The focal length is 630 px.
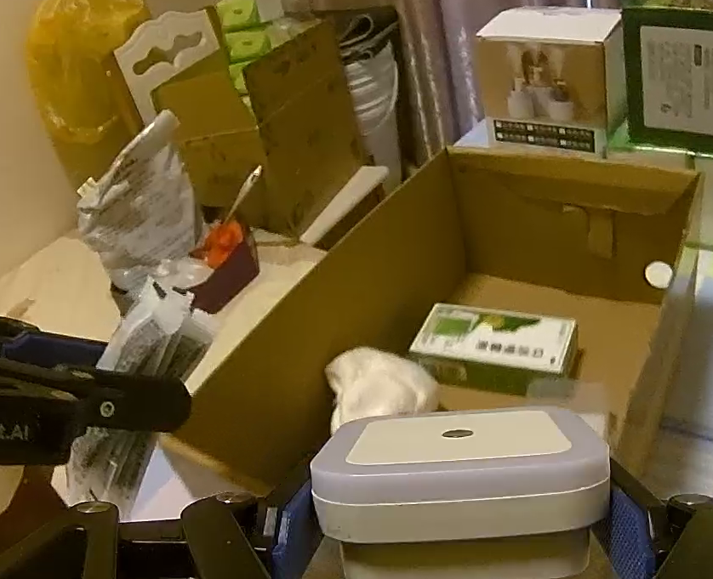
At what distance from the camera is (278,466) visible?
40.1 cm

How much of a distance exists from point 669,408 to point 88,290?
129.1 cm

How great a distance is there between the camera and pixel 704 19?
416mm

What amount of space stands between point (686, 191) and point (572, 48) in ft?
0.662

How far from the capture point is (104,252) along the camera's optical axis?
1203 millimetres

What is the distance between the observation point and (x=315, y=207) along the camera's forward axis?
145.4 centimetres

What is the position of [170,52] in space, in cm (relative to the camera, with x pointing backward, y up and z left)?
(-149.7, 59.6, 48.6)

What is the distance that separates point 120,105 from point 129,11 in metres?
0.251

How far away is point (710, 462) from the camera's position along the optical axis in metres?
0.357

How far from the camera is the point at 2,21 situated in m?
1.380

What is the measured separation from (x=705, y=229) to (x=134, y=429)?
1.690 feet

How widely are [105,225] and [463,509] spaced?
1.213 meters

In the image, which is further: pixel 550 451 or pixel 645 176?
pixel 645 176

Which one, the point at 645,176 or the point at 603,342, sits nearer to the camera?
the point at 645,176

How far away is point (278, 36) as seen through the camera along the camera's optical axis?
142.8 centimetres

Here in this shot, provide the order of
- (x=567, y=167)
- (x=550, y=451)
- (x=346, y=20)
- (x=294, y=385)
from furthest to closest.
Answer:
(x=346, y=20) > (x=567, y=167) > (x=294, y=385) > (x=550, y=451)

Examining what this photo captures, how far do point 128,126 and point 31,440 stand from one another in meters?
1.467

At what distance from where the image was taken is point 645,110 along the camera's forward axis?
496 millimetres

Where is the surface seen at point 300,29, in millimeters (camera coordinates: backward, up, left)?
(-1420, 611, 147)

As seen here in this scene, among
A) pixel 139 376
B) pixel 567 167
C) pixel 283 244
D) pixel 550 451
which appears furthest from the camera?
pixel 283 244

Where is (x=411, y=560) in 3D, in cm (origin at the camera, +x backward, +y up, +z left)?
(-11.1, -5.0, -0.9)

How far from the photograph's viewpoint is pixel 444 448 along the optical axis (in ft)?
0.374

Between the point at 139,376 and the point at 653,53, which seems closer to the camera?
the point at 139,376
